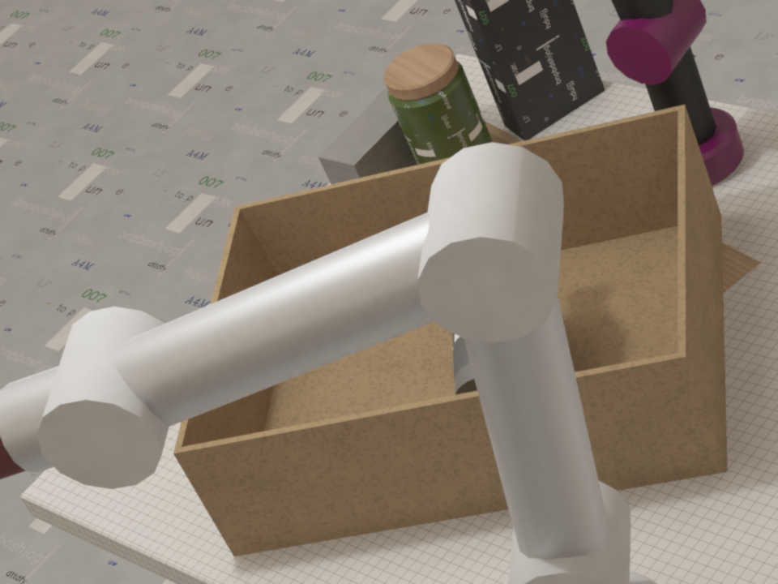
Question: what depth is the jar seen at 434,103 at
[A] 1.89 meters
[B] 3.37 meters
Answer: A

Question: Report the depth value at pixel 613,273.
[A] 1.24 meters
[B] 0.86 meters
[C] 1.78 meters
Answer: C

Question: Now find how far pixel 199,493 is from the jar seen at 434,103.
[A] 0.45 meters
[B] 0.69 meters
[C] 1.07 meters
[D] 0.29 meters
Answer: A

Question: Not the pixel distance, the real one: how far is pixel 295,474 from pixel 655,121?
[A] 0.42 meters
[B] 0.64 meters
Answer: A

